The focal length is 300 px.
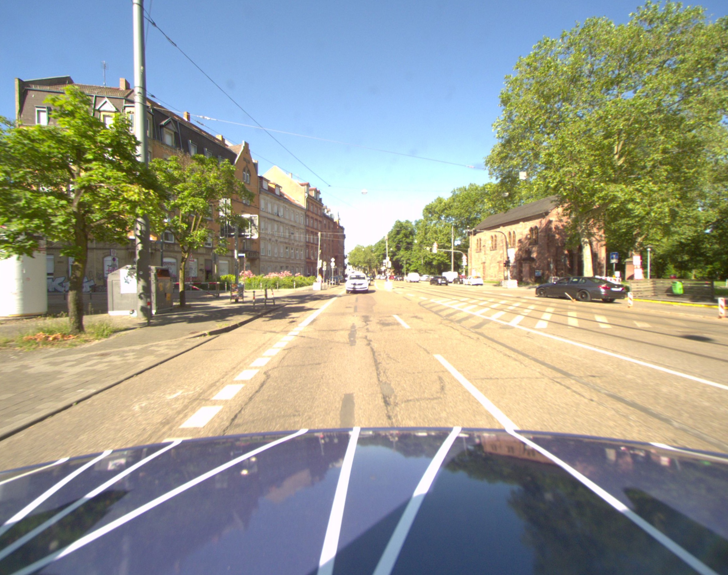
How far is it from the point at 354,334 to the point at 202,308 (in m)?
9.10

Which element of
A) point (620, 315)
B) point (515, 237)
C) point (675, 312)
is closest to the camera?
point (620, 315)

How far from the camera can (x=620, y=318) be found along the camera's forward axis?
1217cm

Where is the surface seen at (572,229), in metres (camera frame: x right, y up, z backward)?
(20.48, 5.74, -29.70)

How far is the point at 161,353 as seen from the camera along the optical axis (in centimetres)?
659

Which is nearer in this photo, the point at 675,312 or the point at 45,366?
the point at 45,366

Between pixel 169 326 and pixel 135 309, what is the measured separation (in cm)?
144

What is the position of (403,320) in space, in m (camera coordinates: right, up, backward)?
(1.49, -1.26, -11.40)

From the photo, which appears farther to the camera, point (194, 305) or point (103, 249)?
point (103, 249)

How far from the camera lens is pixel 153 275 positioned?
34.5ft

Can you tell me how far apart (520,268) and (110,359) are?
4711cm

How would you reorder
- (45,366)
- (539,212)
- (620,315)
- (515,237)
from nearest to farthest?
(45,366) → (620,315) → (539,212) → (515,237)

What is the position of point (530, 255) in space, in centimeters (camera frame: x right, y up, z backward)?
(2146, 414, -3902)

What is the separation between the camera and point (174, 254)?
3102cm

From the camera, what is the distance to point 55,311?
1268cm

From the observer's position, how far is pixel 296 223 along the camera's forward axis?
55.7 metres

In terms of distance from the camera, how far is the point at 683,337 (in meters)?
8.51

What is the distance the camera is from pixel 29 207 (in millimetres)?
6215

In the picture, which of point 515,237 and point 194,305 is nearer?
point 194,305

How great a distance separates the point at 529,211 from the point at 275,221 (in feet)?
130

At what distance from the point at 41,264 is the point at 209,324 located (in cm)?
565

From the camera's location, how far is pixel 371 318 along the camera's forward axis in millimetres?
12186

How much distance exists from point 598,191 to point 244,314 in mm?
23897
